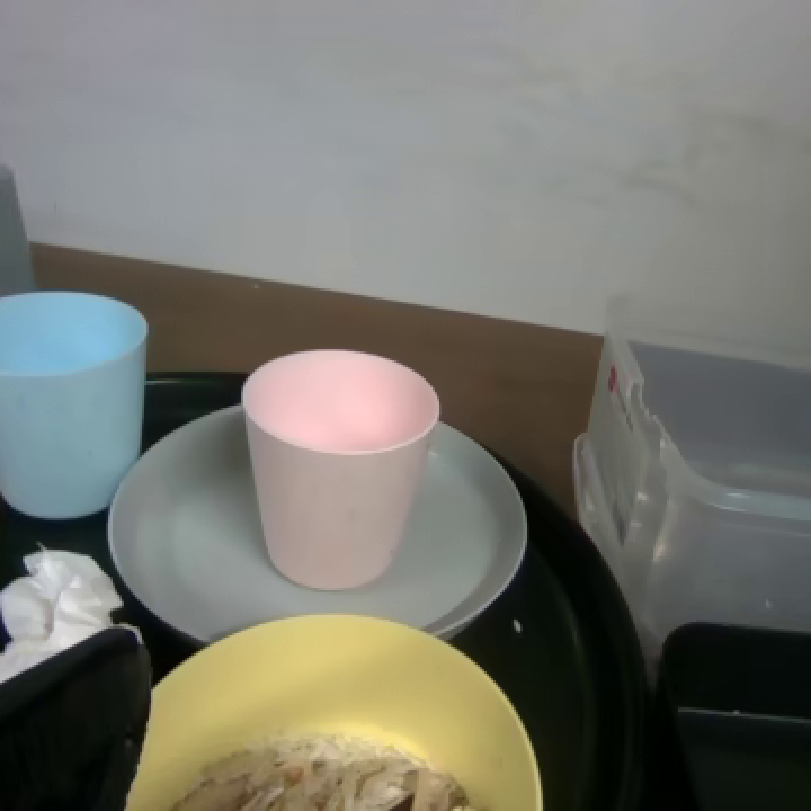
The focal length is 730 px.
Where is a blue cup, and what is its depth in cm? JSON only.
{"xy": [43, 350], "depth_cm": 33.8}
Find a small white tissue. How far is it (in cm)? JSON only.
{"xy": [59, 604], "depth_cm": 24.0}
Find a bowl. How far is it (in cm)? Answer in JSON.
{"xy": [325, 674], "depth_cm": 25.1}
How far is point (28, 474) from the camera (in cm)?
31.2
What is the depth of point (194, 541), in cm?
32.4
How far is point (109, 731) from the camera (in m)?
0.09
